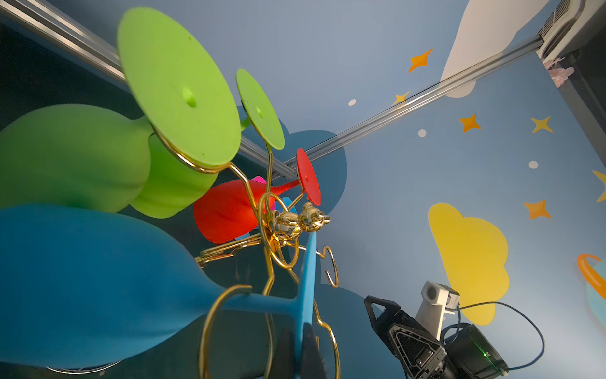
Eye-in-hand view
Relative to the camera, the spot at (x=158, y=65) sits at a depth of 10.4 cm.
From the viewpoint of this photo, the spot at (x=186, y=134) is 10.5 cm away.
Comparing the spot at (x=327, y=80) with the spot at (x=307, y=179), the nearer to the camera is the spot at (x=307, y=179).
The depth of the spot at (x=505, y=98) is 72.0 cm.
